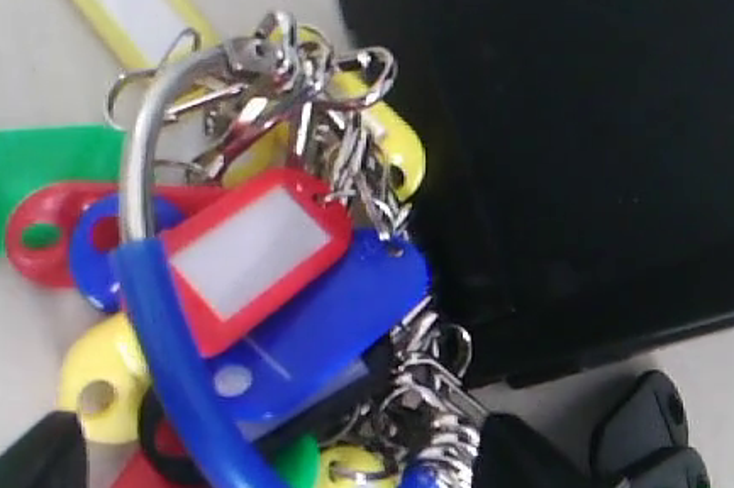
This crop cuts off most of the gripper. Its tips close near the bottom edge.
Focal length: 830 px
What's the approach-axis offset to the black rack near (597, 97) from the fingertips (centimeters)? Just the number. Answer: 3.9
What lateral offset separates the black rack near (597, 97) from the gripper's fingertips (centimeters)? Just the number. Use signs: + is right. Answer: 5.3
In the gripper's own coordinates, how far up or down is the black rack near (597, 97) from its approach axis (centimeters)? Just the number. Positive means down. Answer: -4.7
